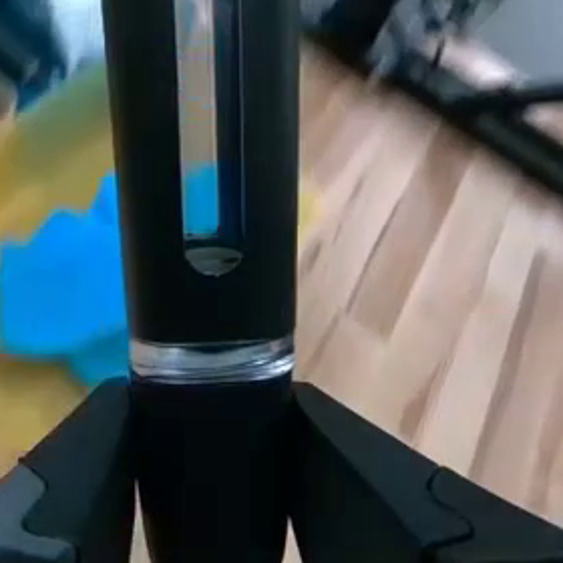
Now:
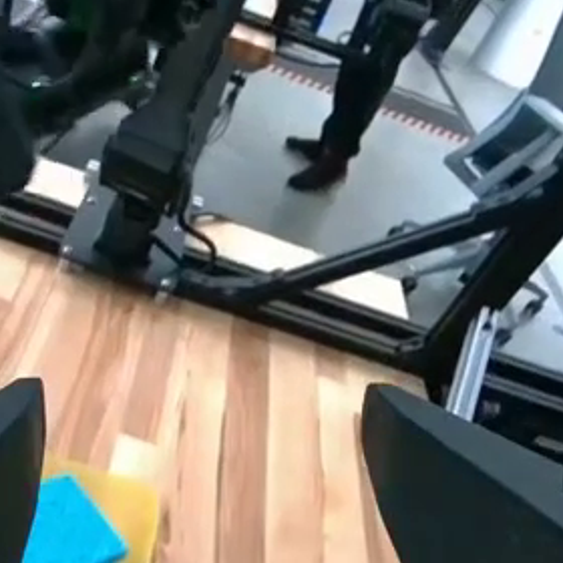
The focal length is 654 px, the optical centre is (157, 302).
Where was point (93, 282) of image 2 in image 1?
[310, 46]
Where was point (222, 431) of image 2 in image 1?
[395, 207]
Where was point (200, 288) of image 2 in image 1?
[417, 84]
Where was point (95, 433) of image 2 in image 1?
hidden
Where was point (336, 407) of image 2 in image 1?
[522, 234]
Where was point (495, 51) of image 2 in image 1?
out of view
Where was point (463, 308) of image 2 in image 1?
out of view
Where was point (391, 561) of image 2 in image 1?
[525, 375]
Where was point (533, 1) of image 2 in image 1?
out of view
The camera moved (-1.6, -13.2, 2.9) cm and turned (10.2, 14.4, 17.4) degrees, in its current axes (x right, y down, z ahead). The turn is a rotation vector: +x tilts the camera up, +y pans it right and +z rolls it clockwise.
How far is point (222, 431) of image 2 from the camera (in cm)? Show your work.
Match in image 1: (395, 207)
Lens distortion: small
Corrected for the turn = (395, 207) rotated by (-10.2, -14.4, -17.4) degrees = (202, 286)
Parallax in y = 286 - 431 = -145 px
Pixels from centre = 286 - 302 = -16 px
Depth = (focal length * move down - pixels from centre * move ahead) / parallax = (654 * (-13.2) - (-16) * 2.9) / (-145) = (-8632.8 - (-46.4)) / (-145) = -8586.4 / (-145) = 59.2 cm
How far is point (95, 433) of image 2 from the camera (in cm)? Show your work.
Match in image 1: hidden, so can't triangulate
Depth ≈ 54.8 cm
